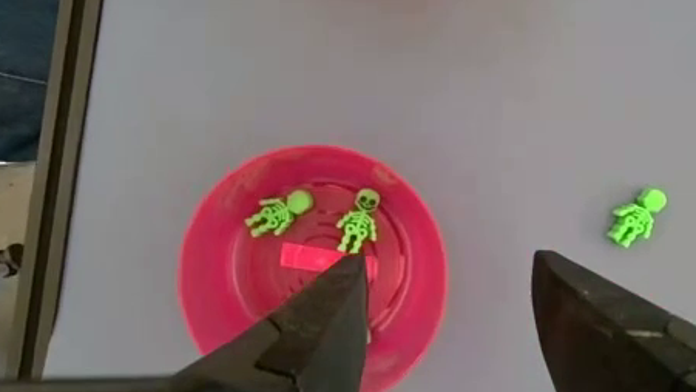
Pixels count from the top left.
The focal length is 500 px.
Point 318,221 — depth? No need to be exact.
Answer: 10 inches
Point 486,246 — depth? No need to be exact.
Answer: 10 inches
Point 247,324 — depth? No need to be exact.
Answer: 10 inches
